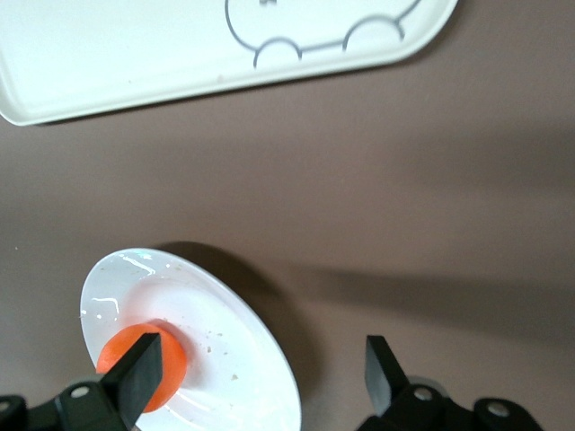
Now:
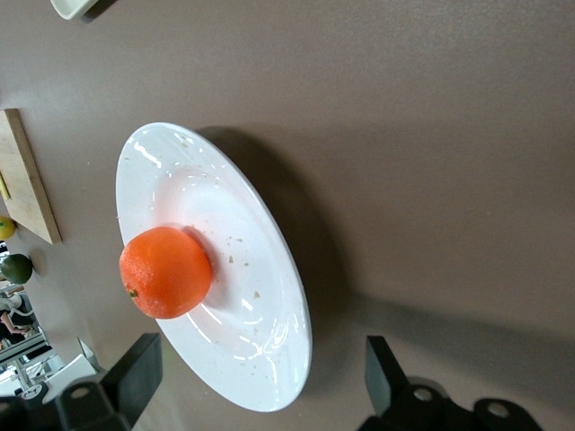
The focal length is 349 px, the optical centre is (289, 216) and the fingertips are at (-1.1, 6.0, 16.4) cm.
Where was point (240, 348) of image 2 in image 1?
[219, 424]
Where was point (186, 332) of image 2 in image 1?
[160, 418]
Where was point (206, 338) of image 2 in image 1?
[180, 418]
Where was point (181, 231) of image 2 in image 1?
[154, 326]
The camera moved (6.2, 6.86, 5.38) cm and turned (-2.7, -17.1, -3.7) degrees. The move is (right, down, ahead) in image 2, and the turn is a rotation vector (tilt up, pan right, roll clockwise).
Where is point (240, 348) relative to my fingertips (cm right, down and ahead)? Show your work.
Same point in image 1: (219, 424)
Lens distortion: small
Without the rotation = (219, 424) rotated by (2.7, 17.1, 3.7) degrees = (312, 397)
Parallax in x = 312 - 240 = 72 px
Pixels from centre = 312 - 289 = 23 px
Depth = (focal length × move right - pixels from centre × move ahead) / parallax = (349 × 6.2 - 23 × 5.38) / 72 = (2163.8 - 123.74) / 72 = 2040.06 / 72 = 28.3 cm
Right of the camera = (x - centre x) × depth / focal length = (240 - 289) × 28.3 / 349 = -4.0 cm
Down from the camera = (y - centre y) × depth / focal length = (348 - 216) × 28.3 / 349 = 10.7 cm
From the fingertips = (right, down, depth) - fingertips = (-4.0, 10.7, 28.3) - (-1.1, 6.0, 16.4) = (-2.9, 4.7, 11.9) cm
Between the fingers? no
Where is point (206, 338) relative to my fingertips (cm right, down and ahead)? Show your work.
Same point in image 1: (180, 418)
Lens distortion: small
Without the rotation = (180, 418) rotated by (2.7, 17.1, 3.7) degrees = (278, 384)
Parallax in x = 278 - 206 = 72 px
Pixels from centre = 278 - 289 = -11 px
Depth = (focal length × move right - pixels from centre × move ahead) / parallax = (349 × 6.2 - (-11) × 5.38) / 72 = (2163.8 - (-59.18)) / 72 = 2222.98 / 72 = 30.9 cm
Right of the camera = (x - centre x) × depth / focal length = (206 - 289) × 30.9 / 349 = -7.3 cm
Down from the camera = (y - centre y) × depth / focal length = (338 - 216) × 30.9 / 349 = 10.8 cm
From the fingertips = (right, down, depth) - fingertips = (-7.3, 10.8, 30.9) - (-1.1, 6.0, 16.4) = (-6.2, 4.8, 14.5) cm
Between the fingers? no
